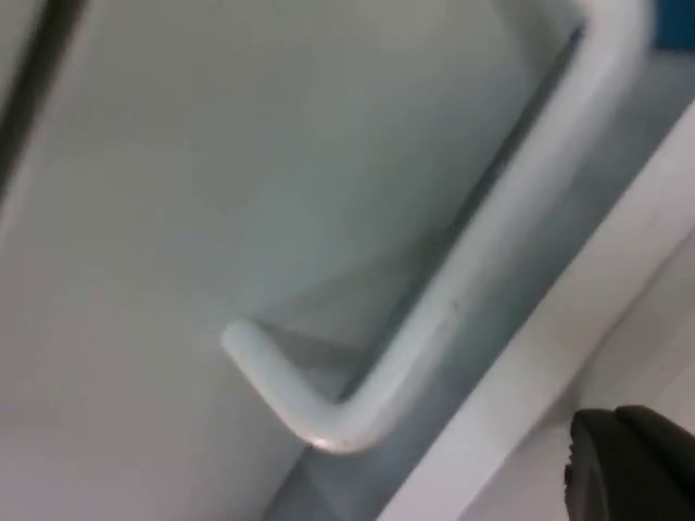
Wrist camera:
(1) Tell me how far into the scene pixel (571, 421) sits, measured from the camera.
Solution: ~0.118 meters
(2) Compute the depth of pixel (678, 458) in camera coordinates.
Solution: ~0.097 meters
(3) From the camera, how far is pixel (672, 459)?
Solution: ~0.097 meters
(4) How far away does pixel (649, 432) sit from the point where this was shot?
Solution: ~0.105 meters
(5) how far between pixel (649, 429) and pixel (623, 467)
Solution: ~0.015 meters
